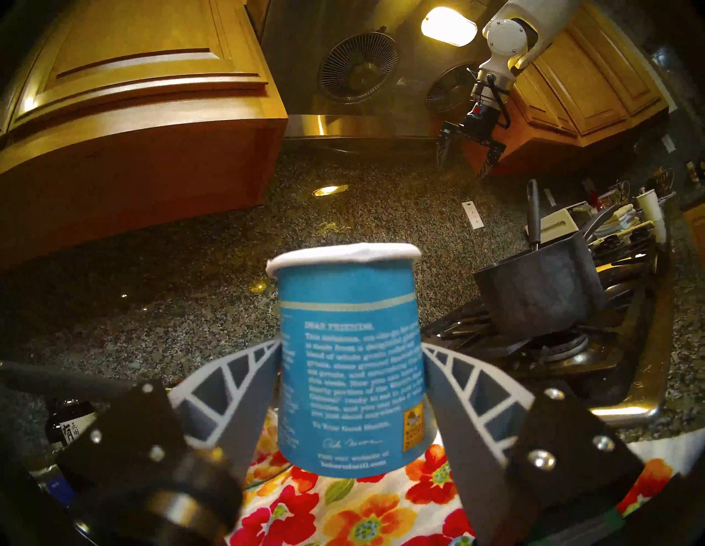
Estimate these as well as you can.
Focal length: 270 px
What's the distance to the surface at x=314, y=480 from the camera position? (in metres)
0.230 m

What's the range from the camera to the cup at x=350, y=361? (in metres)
0.087 m

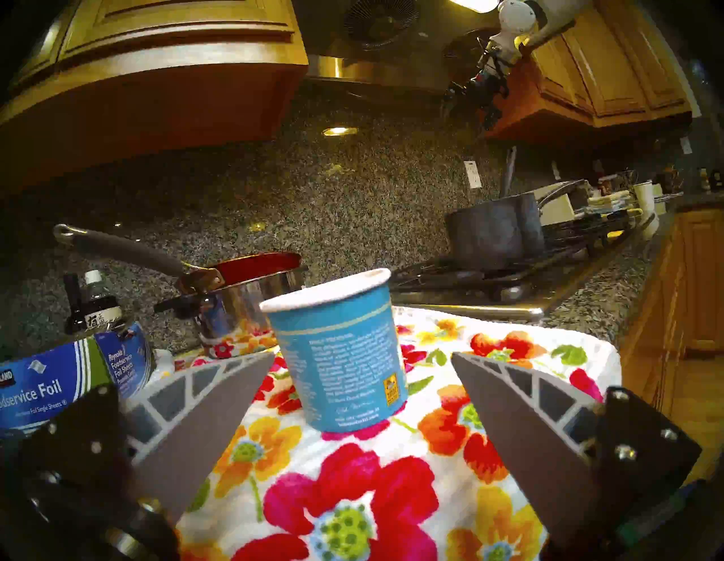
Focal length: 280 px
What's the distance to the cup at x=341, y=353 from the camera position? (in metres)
0.145 m

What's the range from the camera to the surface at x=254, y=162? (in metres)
0.667 m

